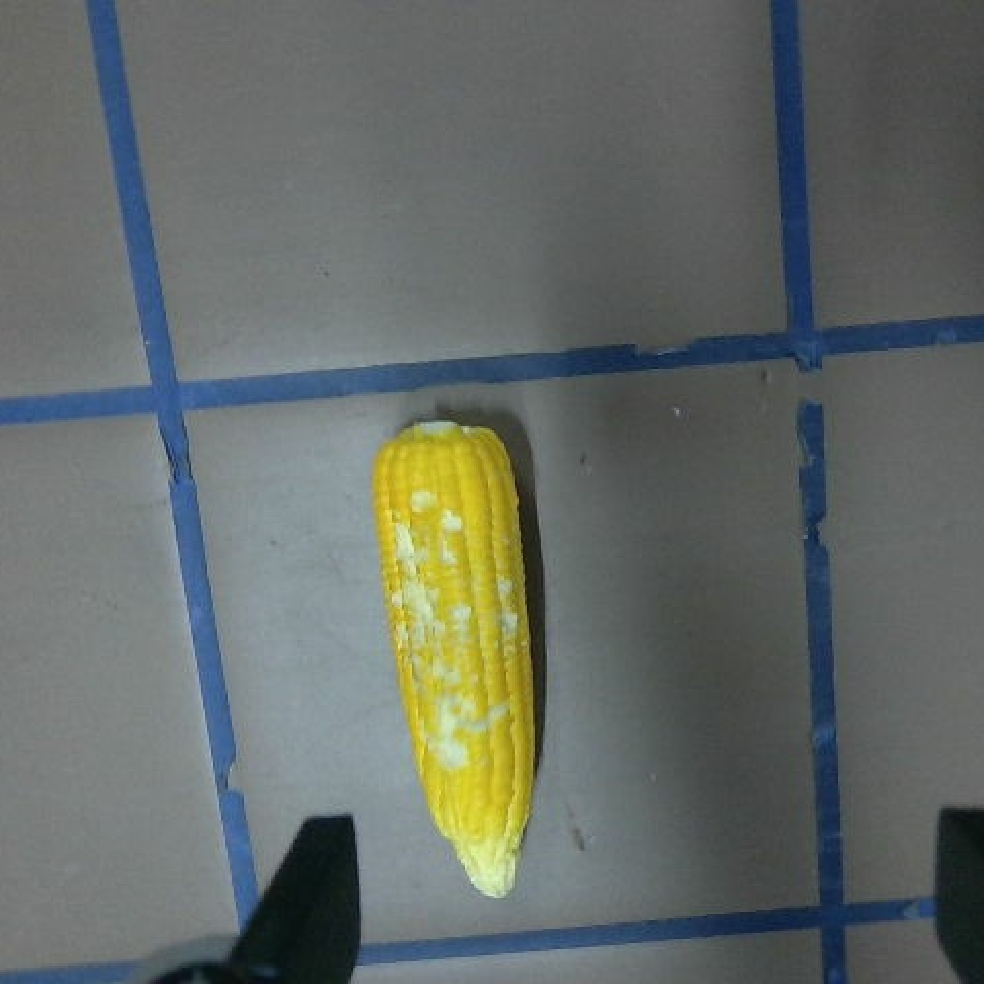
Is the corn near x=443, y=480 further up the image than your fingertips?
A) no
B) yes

B)

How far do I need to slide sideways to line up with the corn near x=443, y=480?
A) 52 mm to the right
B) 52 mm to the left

B)

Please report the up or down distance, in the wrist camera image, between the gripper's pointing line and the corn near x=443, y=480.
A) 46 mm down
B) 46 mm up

B)

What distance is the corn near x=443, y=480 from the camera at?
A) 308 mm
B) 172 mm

A)

